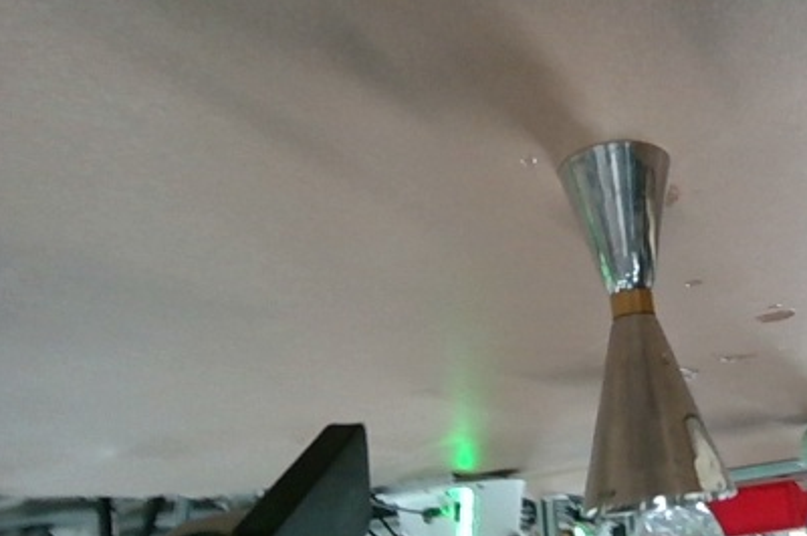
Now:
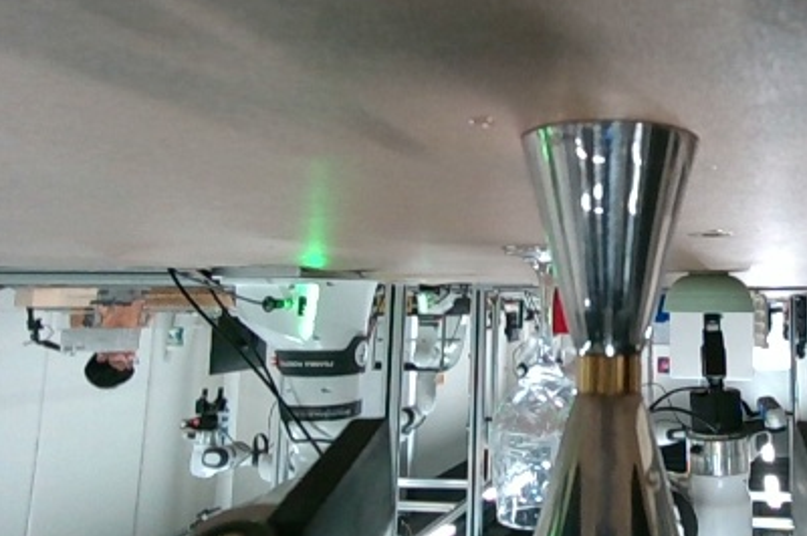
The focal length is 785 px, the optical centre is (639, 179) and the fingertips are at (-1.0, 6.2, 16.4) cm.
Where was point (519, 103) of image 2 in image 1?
[545, 138]
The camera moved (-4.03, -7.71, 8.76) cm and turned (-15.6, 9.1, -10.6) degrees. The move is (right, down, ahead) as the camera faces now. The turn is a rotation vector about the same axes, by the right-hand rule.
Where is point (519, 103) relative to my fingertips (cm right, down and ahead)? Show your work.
In image 1: (545, 138)
Lens distortion: small
With the camera's turn undone = (545, 138) rotated by (15.6, -9.1, 10.6) degrees = (437, -120)
Disparity in y = -120 - 103 = -223 px
Pixels from centre = -120 - 179 = -299 px
Depth = (focal length * move down - pixels from centre * move ahead) / disparity = (785 * (-7.71) - (-299) * 8.76) / (-223) = (-6052.35 - (-2619.24)) / (-223) = -3433.11 / (-223) = 15.4 cm
Right of the camera = (x - centre x) * depth / focal length = (519 - 639) * 15.4 / 785 = -2.4 cm
Down from the camera = (y - centre y) * depth / focal length = (103 - 179) * 15.4 / 785 = -1.5 cm
From the fingertips = (right, down, depth) - fingertips = (-2.4, -1.5, 15.4) - (-1.0, 6.2, 16.4) = (-1.4, -7.7, -1.0) cm
If I closed now, would that point be between the fingertips? no
